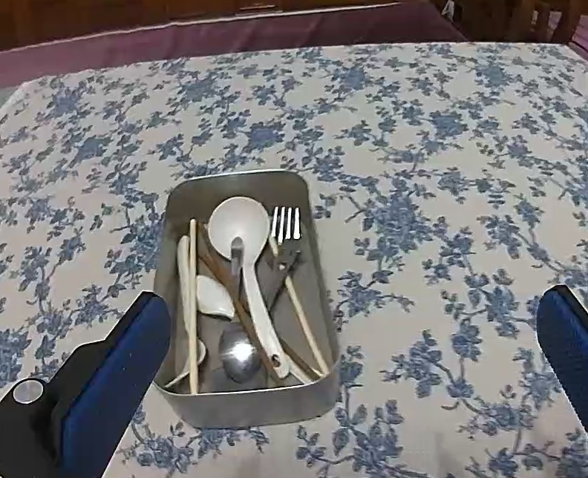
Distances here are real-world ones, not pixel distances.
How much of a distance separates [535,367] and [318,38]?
964 mm

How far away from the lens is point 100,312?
368 mm

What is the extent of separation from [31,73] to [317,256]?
1.134m

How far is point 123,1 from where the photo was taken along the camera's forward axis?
3.985 ft

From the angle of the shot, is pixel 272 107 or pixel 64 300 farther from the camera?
pixel 272 107

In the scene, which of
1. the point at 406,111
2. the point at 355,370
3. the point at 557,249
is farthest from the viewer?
the point at 406,111

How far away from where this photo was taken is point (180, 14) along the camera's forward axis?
1242mm

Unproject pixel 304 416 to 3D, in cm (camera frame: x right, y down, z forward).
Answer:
(0.4, 11.8, 28.8)

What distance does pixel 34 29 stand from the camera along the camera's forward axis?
1.239 metres

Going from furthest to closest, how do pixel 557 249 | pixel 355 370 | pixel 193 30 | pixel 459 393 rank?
pixel 193 30, pixel 557 249, pixel 355 370, pixel 459 393

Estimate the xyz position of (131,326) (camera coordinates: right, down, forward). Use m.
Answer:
(-0.040, 0.022, 0.107)

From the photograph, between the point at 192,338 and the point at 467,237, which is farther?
the point at 467,237

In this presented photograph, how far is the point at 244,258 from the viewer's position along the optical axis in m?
0.383

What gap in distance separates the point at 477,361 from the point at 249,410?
0.167 meters

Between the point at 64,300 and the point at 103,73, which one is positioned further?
the point at 103,73

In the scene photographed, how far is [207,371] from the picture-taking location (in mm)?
323

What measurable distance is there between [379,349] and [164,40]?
3.521ft

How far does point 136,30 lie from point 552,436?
1.355m

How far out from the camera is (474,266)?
0.377 m

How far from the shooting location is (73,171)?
0.514m

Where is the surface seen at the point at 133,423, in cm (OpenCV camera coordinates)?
(-11.7, 13.4, 29.6)

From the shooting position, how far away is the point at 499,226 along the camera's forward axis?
0.407 m

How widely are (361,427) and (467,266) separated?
0.172m
